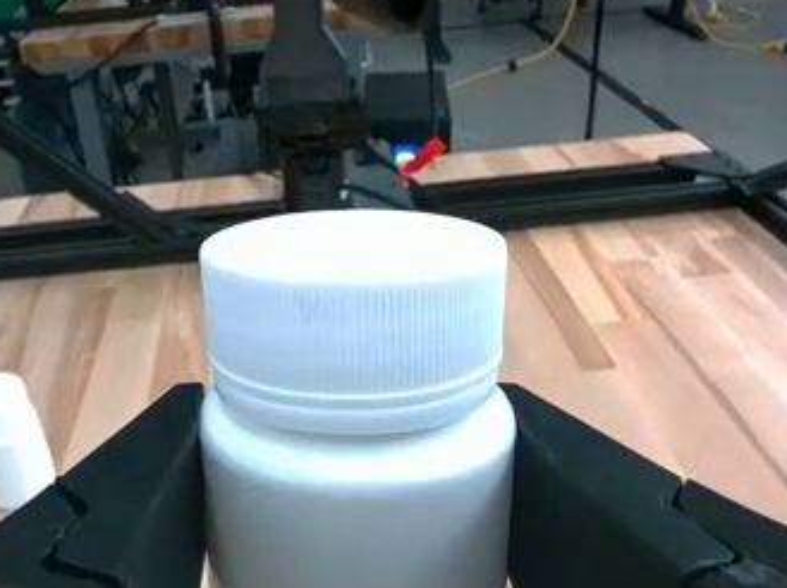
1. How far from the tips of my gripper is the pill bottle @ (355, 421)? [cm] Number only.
2.6
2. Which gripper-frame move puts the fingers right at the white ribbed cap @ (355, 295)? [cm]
left by 0.4; up by 2.7; back by 2.0
